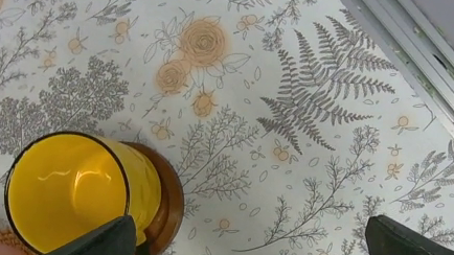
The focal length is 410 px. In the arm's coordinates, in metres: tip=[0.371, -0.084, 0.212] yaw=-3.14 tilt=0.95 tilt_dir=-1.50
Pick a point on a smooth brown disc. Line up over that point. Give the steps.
Smooth brown disc: at (161, 232)
Going straight down, the gripper lands at: (277, 214)
Error right in the picture ≈ -0.098 m
Error up in the picture ≈ -0.016 m
Picture right, in the arm's axes = (cos(yaw), sin(yaw)) = (cos(-3.14), sin(-3.14)) = (-1.000, -0.002)
Picture up, in the arm's axes = (-sin(yaw), cos(yaw)) = (0.002, -1.000)
Move = error right · picture right + error up · picture up = -0.098 · (-1.000, -0.002) + (-0.016) · (0.002, -1.000) = (0.098, 0.016) m
Goal = tip + move = (0.371, -0.084) + (0.098, 0.016) = (0.469, -0.068) m
Length of the move = √(0.098² + 0.016²) = 0.099 m
Already lined up (within 0.02 m)? 0.099 ≥ 0.02, so no
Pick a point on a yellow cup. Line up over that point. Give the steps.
Yellow cup: at (73, 181)
Going straight down, the gripper lands at: (277, 214)
Error right in the picture ≈ -0.172 m
Error up in the picture ≈ 0.027 m
Picture right, in the arm's axes = (cos(yaw), sin(yaw)) = (cos(-3.14), sin(-3.14)) = (-1.000, -0.002)
Picture up, in the arm's axes = (-sin(yaw), cos(yaw)) = (0.002, -1.000)
Move = error right · picture right + error up · picture up = -0.172 · (-1.000, -0.002) + 0.027 · (0.002, -1.000) = (0.172, -0.027) m
Goal = tip + move = (0.371, -0.084) + (0.172, -0.027) = (0.543, -0.111) m
Length of the move = √(0.172² + (-0.027)²) = 0.174 m
Already lined up (within 0.02 m)? 0.174 ≥ 0.02, so no
